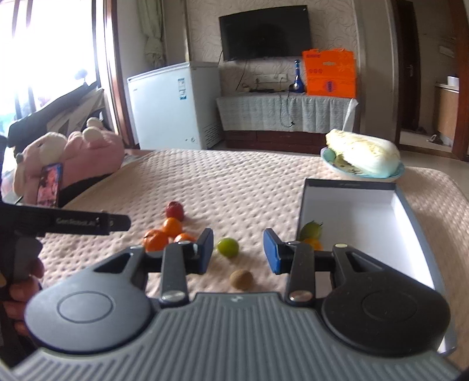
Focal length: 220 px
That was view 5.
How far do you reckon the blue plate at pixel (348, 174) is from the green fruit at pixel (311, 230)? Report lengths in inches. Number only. 7.3
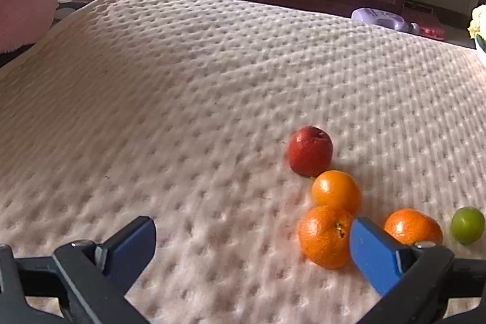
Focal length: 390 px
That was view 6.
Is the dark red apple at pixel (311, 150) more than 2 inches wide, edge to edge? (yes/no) No
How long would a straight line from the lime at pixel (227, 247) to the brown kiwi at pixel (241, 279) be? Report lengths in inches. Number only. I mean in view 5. 2.2
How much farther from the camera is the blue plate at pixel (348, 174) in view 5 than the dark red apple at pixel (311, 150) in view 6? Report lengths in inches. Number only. 4.4
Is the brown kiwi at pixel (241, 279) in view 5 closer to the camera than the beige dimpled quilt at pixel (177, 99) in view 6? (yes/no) Yes
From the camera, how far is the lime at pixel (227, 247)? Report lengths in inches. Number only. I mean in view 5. 10.5
